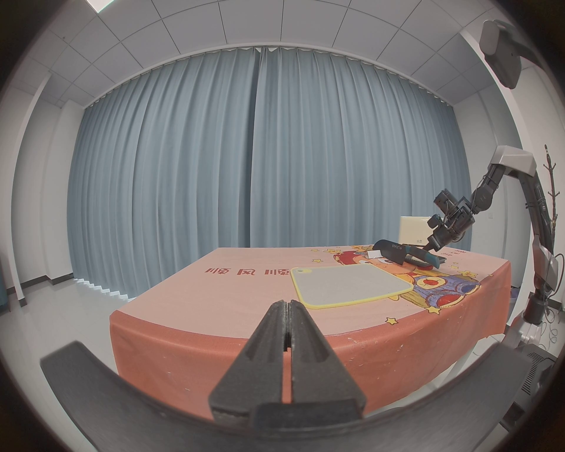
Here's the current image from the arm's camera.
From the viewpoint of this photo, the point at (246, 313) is 21.6 centimetres away.
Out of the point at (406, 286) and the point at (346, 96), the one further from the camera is the point at (346, 96).
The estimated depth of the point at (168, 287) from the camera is 27.4 centimetres.
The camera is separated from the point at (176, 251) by 118.6 centimetres.
